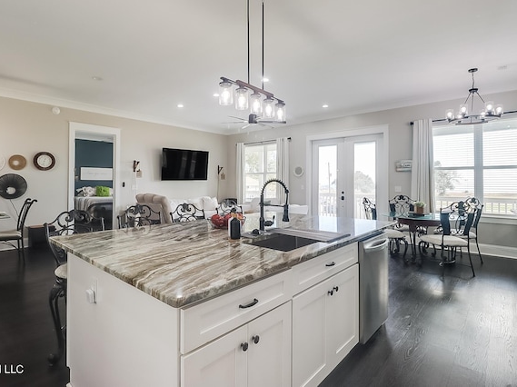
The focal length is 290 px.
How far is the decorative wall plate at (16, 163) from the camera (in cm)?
509.8
